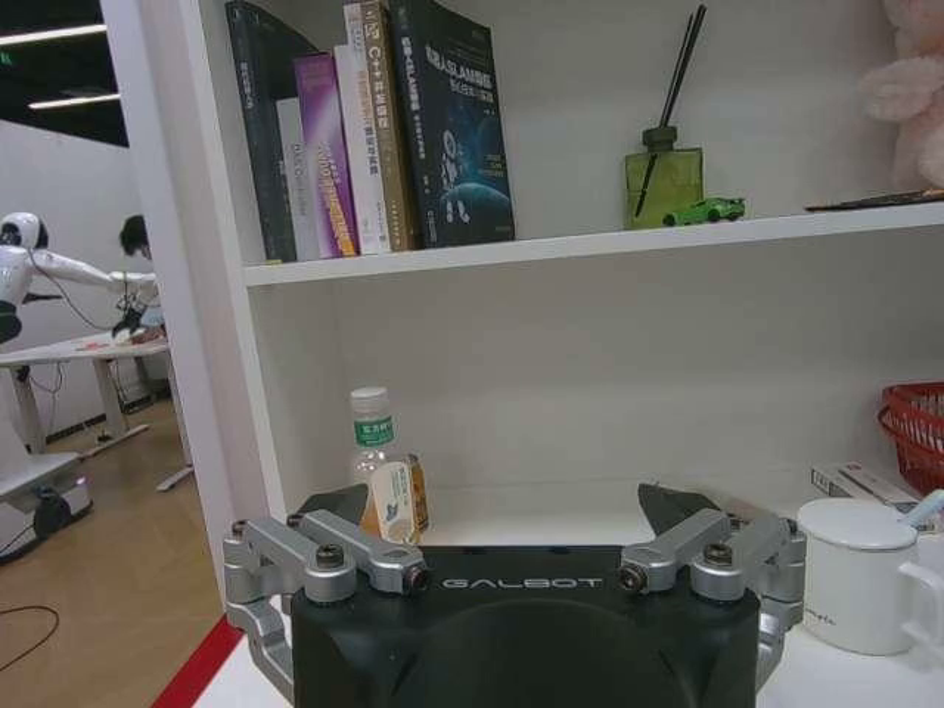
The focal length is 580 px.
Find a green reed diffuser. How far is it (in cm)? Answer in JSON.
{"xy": [663, 176], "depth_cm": 69.7}
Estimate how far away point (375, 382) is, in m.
0.83
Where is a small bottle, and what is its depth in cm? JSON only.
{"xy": [376, 465], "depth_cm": 61.9}
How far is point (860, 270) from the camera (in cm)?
73.2
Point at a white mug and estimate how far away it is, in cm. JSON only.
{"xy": [856, 573], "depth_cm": 44.7}
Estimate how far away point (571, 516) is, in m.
0.73
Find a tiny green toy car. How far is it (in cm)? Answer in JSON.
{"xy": [707, 211], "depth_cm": 56.8}
